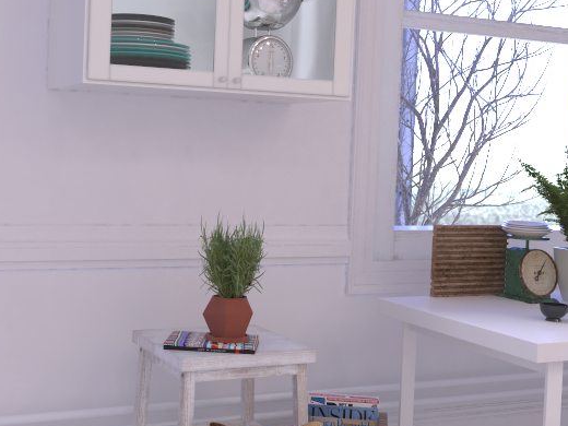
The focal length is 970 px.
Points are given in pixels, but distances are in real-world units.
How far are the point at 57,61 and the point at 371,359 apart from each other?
1.53 meters

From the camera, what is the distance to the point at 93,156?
9.64ft

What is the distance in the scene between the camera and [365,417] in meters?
3.03

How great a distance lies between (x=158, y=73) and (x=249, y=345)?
2.53 feet

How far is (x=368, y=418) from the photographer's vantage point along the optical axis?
3.03m

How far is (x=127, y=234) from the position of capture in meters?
3.00

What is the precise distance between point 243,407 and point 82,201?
2.64 ft

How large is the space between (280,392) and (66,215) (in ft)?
3.16

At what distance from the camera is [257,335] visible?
108 inches

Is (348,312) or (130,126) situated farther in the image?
(348,312)

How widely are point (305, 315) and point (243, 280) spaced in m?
0.74

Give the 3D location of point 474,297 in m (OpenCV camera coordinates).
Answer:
(0.63, 0.28, 3.22)

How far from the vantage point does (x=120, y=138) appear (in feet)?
9.76

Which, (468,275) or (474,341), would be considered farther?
(468,275)

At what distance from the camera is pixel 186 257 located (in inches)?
121

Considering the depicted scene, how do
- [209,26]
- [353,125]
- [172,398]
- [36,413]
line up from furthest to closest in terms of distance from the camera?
[353,125] > [172,398] > [36,413] > [209,26]

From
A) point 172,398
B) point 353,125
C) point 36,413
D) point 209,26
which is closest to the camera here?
point 209,26

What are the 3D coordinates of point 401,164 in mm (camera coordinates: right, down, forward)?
(729, -304, 6051)

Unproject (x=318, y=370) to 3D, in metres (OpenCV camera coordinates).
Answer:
(0.12, 0.54, 3.37)

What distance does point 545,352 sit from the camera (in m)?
2.49

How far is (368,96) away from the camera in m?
3.37

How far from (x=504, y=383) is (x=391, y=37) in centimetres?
139

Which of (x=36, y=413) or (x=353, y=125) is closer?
(x=36, y=413)
